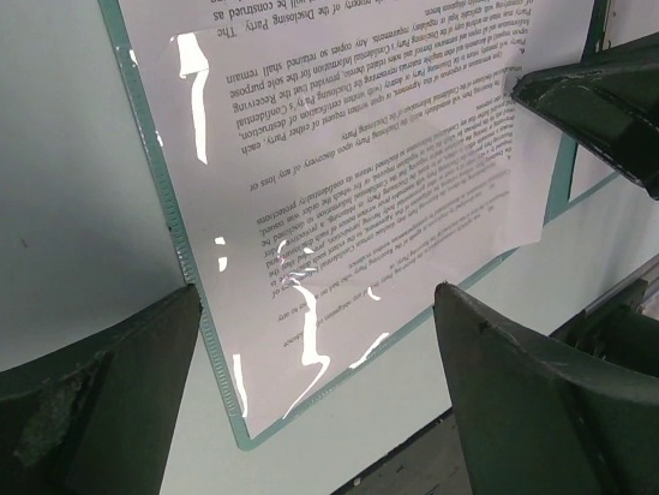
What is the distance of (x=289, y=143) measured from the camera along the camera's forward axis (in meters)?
0.165

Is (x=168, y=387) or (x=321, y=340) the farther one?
(x=321, y=340)

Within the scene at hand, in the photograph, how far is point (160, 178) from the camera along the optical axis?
0.138 metres

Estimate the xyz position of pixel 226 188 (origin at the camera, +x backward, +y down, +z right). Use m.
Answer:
(-0.154, -0.019, -0.034)

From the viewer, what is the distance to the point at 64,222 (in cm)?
12.3

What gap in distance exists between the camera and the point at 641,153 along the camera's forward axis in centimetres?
24.1

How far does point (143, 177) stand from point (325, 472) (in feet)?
0.619

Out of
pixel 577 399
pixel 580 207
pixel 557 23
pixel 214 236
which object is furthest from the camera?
pixel 580 207

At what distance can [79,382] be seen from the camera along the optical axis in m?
0.080

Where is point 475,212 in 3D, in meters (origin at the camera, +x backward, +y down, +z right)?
(-0.269, -0.020, 0.081)

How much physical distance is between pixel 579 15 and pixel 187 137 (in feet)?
0.825

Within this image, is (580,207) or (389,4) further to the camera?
(580,207)

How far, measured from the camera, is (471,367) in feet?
0.388

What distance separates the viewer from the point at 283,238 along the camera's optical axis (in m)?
0.178

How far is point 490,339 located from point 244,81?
10.2 cm

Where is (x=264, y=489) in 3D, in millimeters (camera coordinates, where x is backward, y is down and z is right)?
(-221, 112, -31)

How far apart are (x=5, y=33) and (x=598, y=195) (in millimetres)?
414

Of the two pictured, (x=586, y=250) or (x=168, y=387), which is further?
(x=586, y=250)

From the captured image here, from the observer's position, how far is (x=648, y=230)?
1.797 ft

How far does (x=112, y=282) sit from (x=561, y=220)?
32.4 centimetres

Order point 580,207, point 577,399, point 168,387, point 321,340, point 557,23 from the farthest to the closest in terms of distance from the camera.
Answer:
point 580,207 > point 557,23 > point 321,340 > point 168,387 > point 577,399

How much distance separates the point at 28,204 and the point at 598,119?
0.824ft

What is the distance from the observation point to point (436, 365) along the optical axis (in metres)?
0.298
